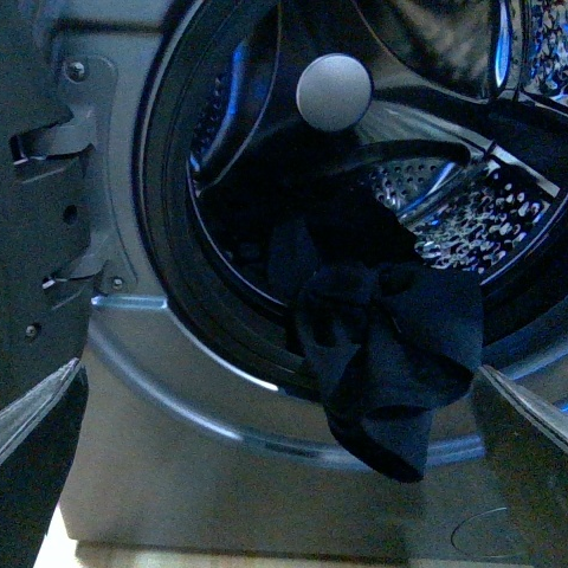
The fingertips would draw even with the clothes at (386,354) after a forward move of 0.227 m.
In the left-right direction, the clothes at (386,354) are displaced from the claw by 0.117 m to the right.
